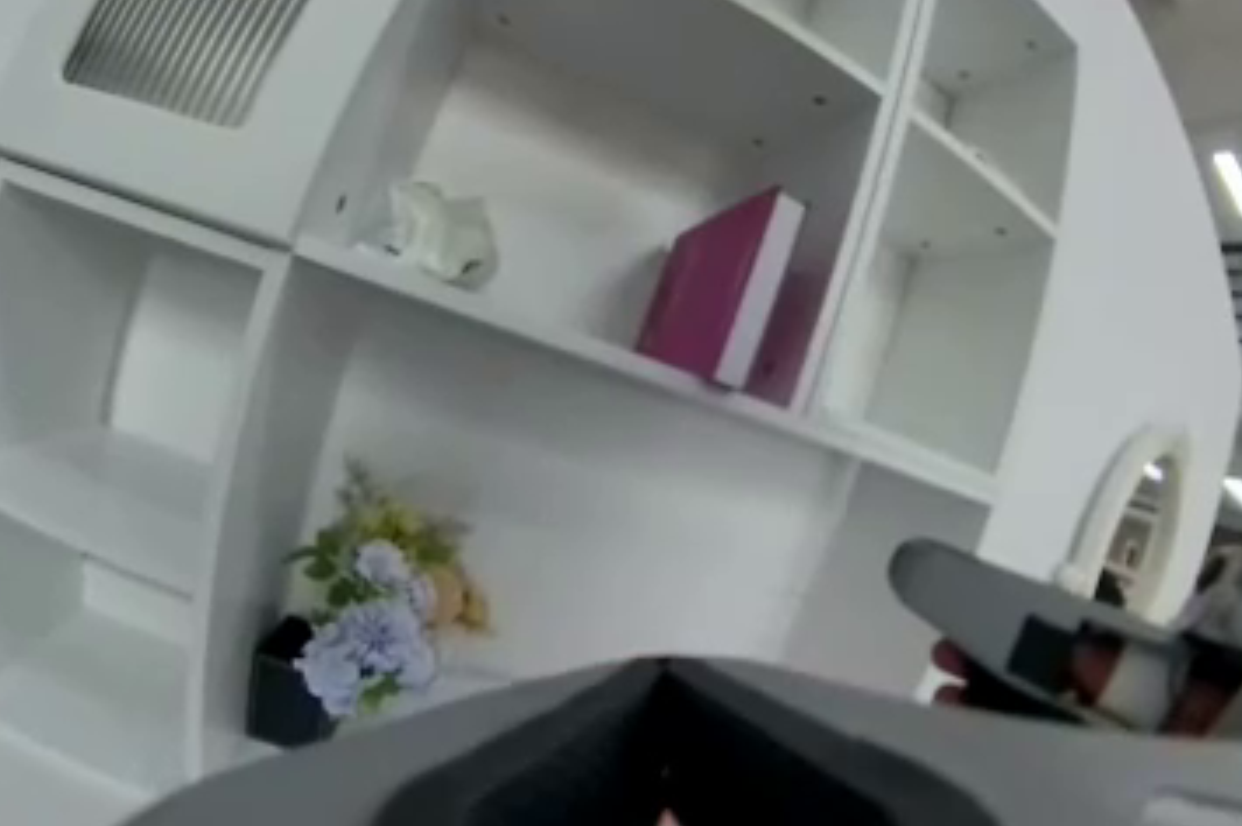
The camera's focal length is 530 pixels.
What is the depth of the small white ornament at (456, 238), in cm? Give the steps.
Real span ~ 10.3 cm
Endpoints: (388, 218), (499, 252)
Apparent span = sqrt((499 - 388)**2 + (252 - 218)**2) = 116 px
Distance = focal length * real span / apparent span = 530 * 10.3 / 116 = 47.1 cm
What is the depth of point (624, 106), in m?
0.590
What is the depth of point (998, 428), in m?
0.537
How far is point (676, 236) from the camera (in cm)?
59.3
